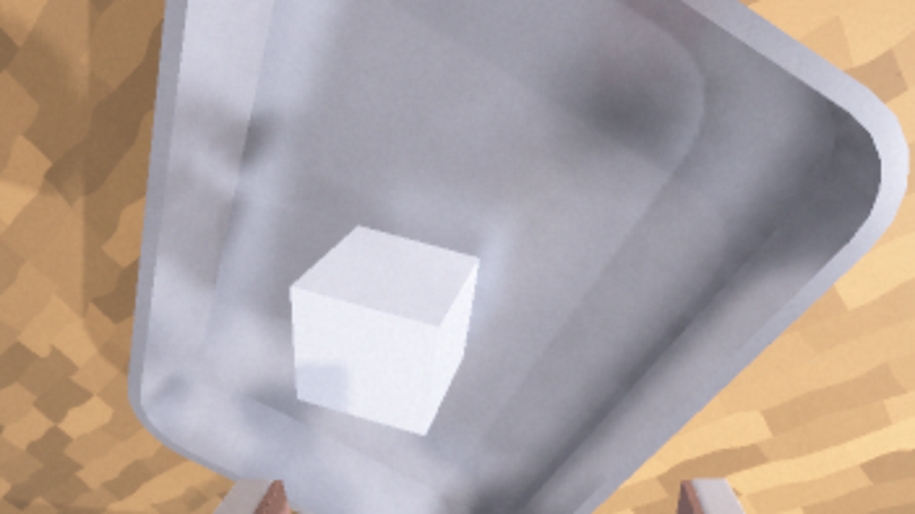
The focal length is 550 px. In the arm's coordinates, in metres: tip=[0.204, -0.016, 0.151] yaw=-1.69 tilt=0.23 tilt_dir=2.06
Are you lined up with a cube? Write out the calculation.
Cube: at (381, 327)
Spot straight below the gripper: (552, 274)
Error right in the image ~ -0.054 m
Error up in the image ~ 0.002 m
Image right, in the arm's axes = (cos(yaw), sin(yaw)) = (cos(-1.69), sin(-1.69)) = (-0.119, -0.993)
Image up, in the arm's axes = (-sin(yaw), cos(yaw)) = (0.993, -0.119)
Move = error right * image right + error up * image up = -0.054 * (-0.119, -0.993) + 0.002 * (0.993, -0.119) = (0.008, 0.053) m
New position = tip + move = (0.204, -0.016) + (0.008, 0.053) = (0.212, 0.037) m
Length of the move = sqrt(0.008**2 + 0.053**2) = 0.054 m
Lined up (within 0.02 m)? 0.054 >= 0.02, so no
